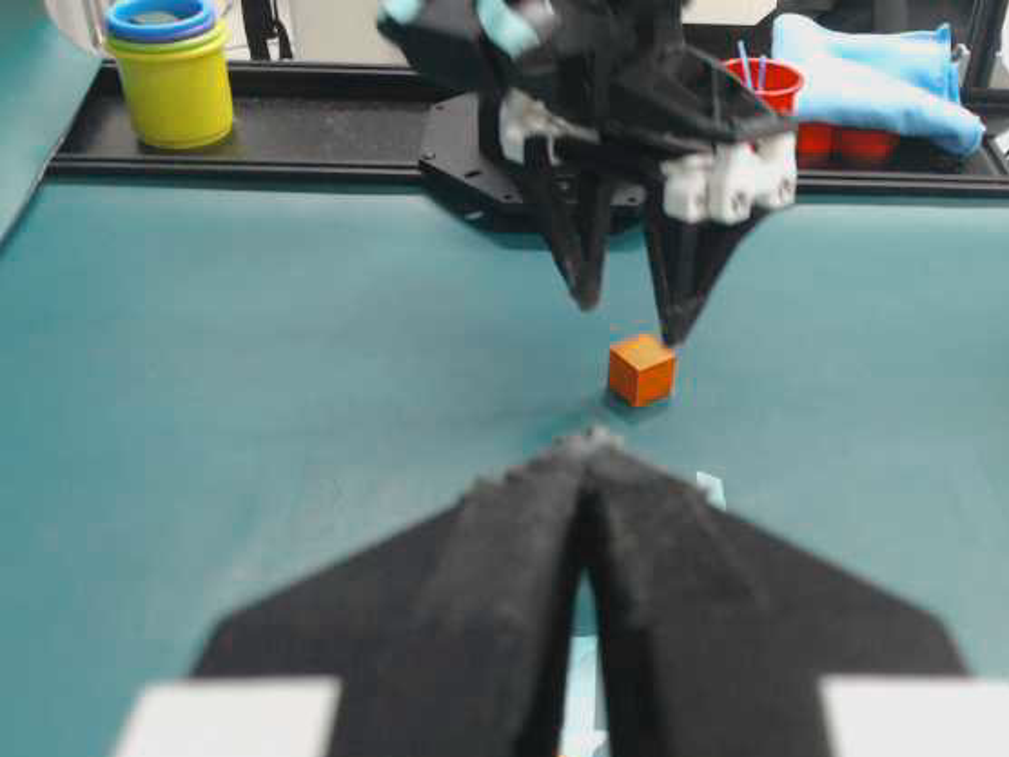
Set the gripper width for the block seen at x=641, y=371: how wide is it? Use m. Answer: 0.032 m
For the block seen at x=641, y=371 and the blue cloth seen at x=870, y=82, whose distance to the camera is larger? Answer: The blue cloth
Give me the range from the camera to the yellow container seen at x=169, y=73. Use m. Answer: 0.716 m
